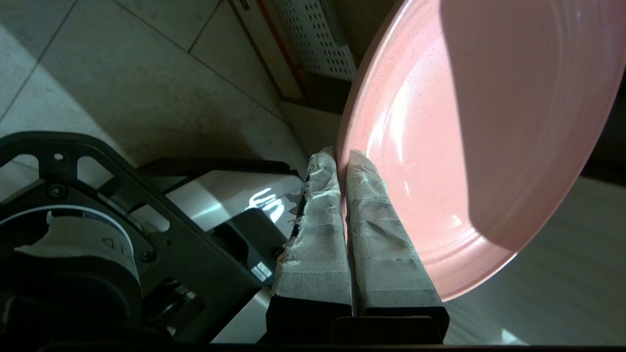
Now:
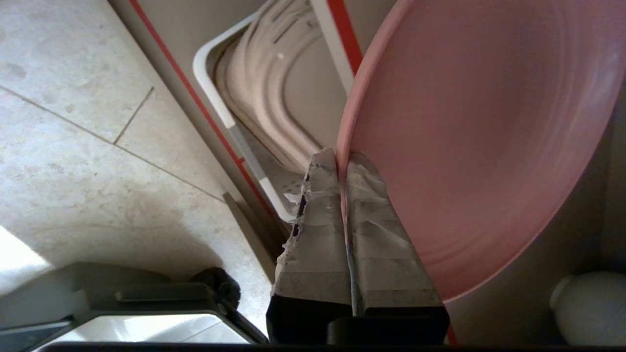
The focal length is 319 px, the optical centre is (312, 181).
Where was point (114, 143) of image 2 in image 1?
[188, 52]
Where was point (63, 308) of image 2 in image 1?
[178, 169]
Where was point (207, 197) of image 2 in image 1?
[261, 110]
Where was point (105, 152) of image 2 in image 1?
[181, 59]
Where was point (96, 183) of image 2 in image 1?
[173, 89]
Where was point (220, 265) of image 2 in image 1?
hidden
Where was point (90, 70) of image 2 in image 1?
out of view
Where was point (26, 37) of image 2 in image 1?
out of view
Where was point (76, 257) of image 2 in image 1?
[156, 159]
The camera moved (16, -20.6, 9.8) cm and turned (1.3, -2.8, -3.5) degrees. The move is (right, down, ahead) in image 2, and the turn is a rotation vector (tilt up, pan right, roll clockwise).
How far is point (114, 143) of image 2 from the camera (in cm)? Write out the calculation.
In image 1: (188, 52)
Lens distortion: small
Corrected for the turn = (188, 52) rotated by (-1.3, 2.8, 3.5) degrees = (214, 56)
Parallax in x = 214 - 114 = 100 px
Pixels from centre = 214 - 312 = -98 px
Depth = (focal length * move right - pixels from centre * move ahead) / parallax = (319 * 16 - (-98) * 9.8) / 100 = (5104 - (-960.4)) / 100 = 6064.4 / 100 = 60.6 cm
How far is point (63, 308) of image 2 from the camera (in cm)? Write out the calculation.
In image 1: (178, 169)
Lens distortion: small
Corrected for the turn = (178, 169) rotated by (-1.3, 2.8, 3.5) degrees = (197, 169)
Parallax in y = 169 - 308 = -139 px
Pixels from centre = 169 - 181 = -12 px
Depth = (focal length * move down - pixels from centre * move ahead) / parallax = (319 * (-20.6) - (-12) * 9.8) / (-139) = (-6571.4 - (-117.6)) / (-139) = -6453.8 / (-139) = 46.4 cm
